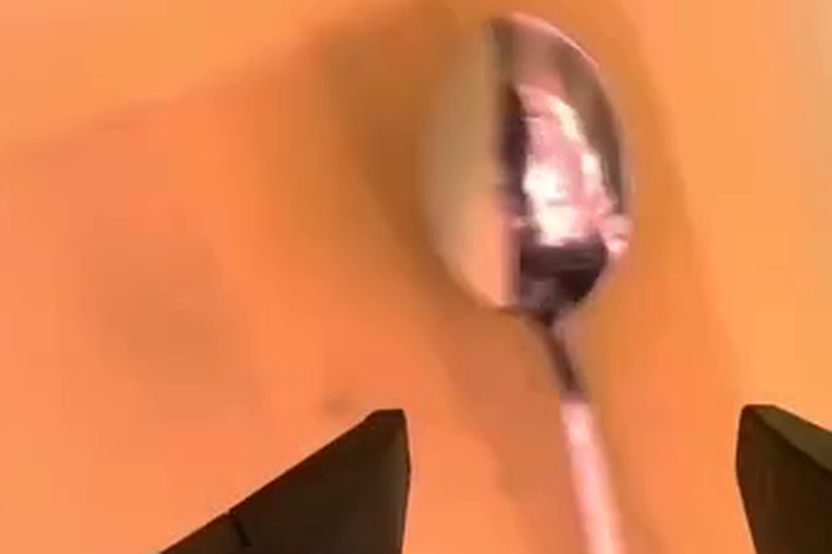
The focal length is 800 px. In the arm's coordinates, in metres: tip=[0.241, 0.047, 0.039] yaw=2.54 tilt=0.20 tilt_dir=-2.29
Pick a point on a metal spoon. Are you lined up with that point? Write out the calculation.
Metal spoon: pixel (528, 202)
Where the gripper would land: (565, 369)
Error right in the image ≈ -0.008 m
Error up in the image ≈ 0.033 m
Image right, in the arm's axes = (cos(yaw), sin(yaw)) = (cos(2.54), sin(2.54)) = (-0.824, 0.566)
Image up, in the arm's axes = (-sin(yaw), cos(yaw)) = (-0.566, -0.824)
Move = error right * image right + error up * image up = -0.008 * (-0.824, 0.566) + 0.033 * (-0.566, -0.824) = (-0.012, -0.032) m
New position = tip + move = (0.241, 0.047) + (-0.012, -0.032) = (0.229, 0.015) m
Length of the move = sqrt((-0.012)^2 + (-0.032)^2) = 0.034 m
Lined up (within 0.02 m)? 0.034 >= 0.02, so no
